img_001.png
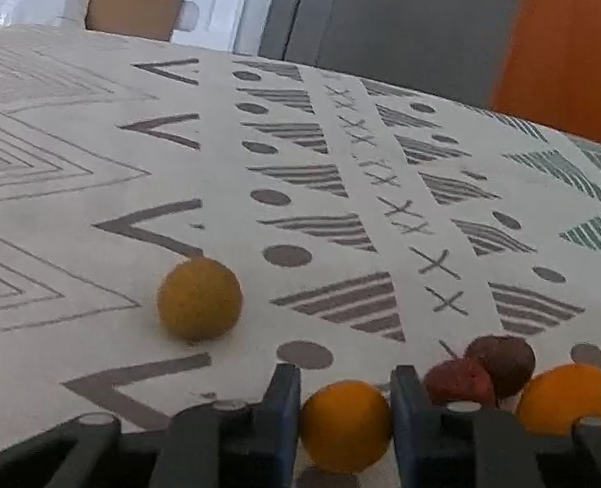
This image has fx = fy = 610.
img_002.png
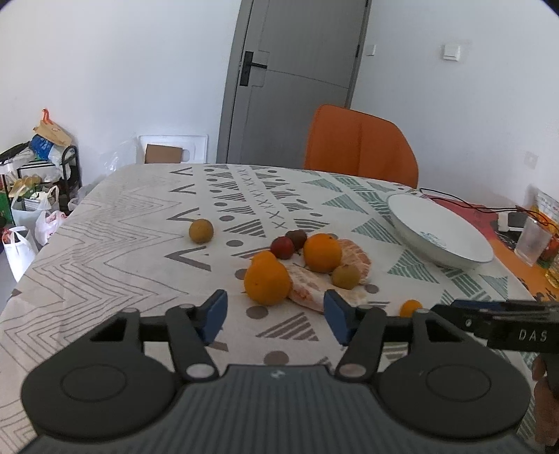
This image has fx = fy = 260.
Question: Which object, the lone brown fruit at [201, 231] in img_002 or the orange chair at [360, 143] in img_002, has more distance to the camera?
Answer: the orange chair

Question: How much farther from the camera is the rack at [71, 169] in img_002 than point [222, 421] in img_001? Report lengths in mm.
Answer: 1156 mm

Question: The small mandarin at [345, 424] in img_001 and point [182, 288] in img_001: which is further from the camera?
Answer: point [182, 288] in img_001

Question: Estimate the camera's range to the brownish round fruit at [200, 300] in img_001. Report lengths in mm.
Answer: ~186 mm

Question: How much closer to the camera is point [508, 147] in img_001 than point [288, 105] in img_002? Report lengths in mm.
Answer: 1178 mm

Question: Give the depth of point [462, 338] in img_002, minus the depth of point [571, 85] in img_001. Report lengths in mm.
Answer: -599 mm

